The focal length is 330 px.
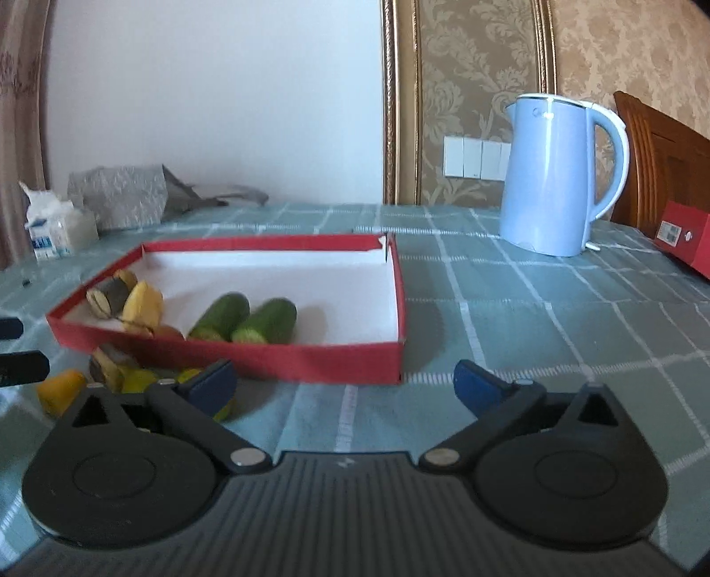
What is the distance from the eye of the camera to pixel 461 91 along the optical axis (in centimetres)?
60.1

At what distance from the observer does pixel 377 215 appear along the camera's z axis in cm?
58.6

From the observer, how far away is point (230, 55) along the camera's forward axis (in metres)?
0.67

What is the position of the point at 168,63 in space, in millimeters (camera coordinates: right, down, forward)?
(-505, -622, 683)

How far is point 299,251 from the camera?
365 millimetres

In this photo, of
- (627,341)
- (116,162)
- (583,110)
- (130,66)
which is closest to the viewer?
(627,341)

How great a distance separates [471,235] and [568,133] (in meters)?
0.22

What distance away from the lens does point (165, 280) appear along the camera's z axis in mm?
343

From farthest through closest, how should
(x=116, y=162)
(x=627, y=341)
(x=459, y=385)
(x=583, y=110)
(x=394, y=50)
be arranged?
(x=116, y=162) → (x=394, y=50) → (x=583, y=110) → (x=627, y=341) → (x=459, y=385)

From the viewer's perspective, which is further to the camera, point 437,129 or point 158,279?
point 437,129

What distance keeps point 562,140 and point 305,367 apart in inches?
17.35

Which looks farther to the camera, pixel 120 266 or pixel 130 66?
pixel 130 66

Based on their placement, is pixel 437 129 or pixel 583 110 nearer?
pixel 583 110

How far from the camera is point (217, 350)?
0.633 ft

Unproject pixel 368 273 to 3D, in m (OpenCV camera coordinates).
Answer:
(0.023, -0.010, 0.343)

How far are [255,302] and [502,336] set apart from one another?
220mm

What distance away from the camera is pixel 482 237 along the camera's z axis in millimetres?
471

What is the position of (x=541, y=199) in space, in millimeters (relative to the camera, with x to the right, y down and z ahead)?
(277, -119, 401)

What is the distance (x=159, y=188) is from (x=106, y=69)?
66.8cm

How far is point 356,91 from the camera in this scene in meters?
0.70

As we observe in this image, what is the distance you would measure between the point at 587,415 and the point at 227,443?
91 mm

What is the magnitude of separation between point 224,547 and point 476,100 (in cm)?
78.0

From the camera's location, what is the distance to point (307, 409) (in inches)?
7.41
